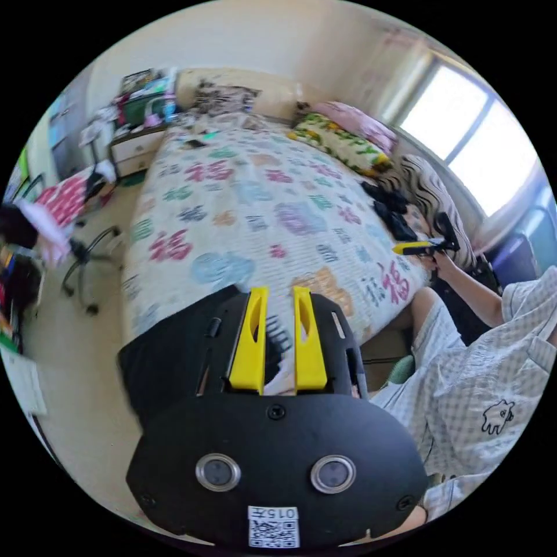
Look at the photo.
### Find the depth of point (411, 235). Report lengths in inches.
28.8 in.

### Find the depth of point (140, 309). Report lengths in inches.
11.4 in.

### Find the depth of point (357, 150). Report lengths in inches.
40.0 in.

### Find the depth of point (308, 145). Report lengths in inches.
43.3 in.

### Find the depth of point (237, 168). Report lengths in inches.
24.8 in.

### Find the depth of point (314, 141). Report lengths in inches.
43.9 in.

